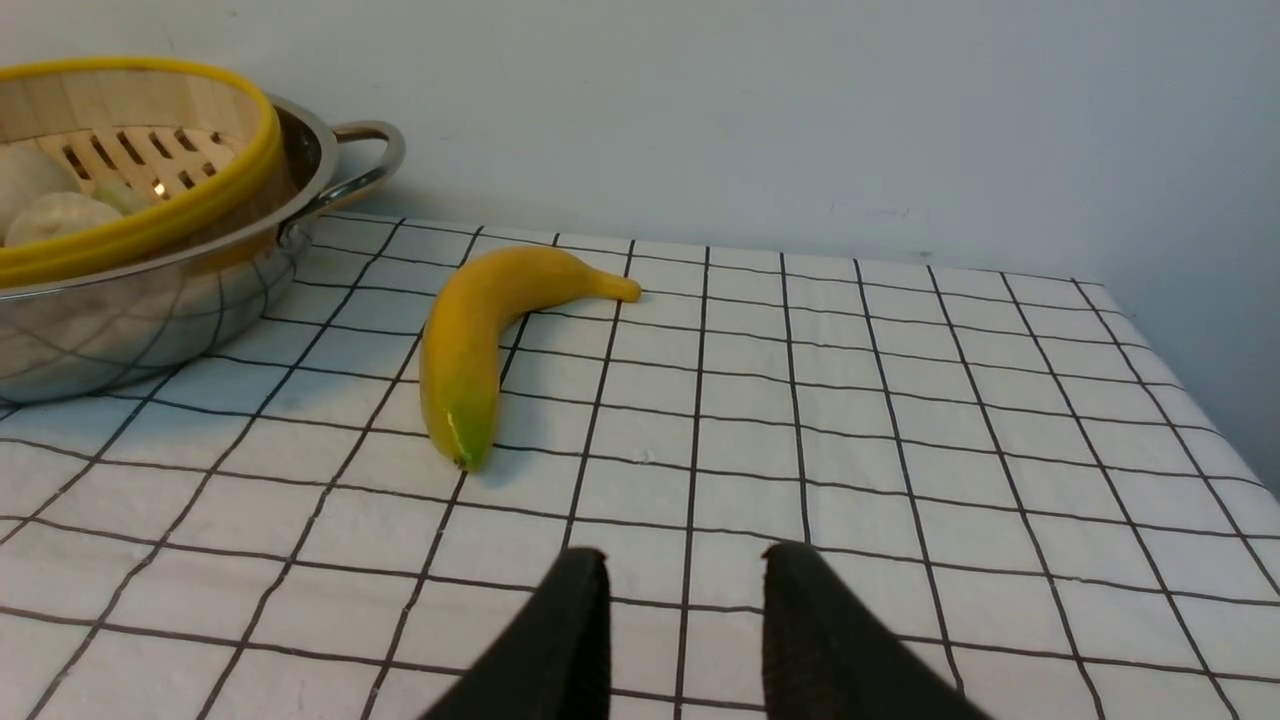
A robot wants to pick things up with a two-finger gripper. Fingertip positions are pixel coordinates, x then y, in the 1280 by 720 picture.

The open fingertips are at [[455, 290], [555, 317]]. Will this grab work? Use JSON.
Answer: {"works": true}

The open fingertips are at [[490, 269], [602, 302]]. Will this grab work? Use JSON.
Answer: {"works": false, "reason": "off_balance"}

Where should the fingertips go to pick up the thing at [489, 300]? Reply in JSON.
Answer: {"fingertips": [[422, 319], [528, 350]]}

